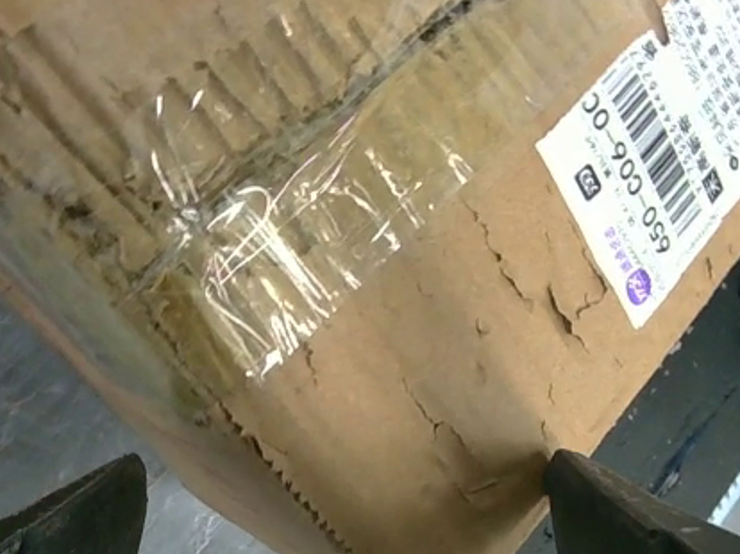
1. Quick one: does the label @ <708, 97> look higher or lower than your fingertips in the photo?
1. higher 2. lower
1. higher
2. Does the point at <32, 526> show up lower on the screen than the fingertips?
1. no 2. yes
2. yes
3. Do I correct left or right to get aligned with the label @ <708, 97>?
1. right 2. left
1. right
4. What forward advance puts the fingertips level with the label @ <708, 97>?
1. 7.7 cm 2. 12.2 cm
1. 7.7 cm
